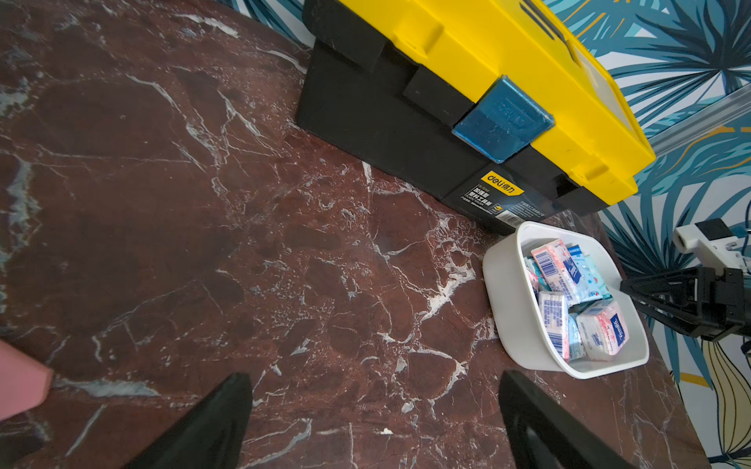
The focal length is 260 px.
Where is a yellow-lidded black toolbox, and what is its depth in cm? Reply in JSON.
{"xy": [468, 81], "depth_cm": 20.5}
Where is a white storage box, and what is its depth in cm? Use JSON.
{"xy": [511, 309], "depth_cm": 29.3}
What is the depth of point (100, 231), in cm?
17.3
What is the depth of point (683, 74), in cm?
48.0
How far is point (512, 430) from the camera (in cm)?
8.8
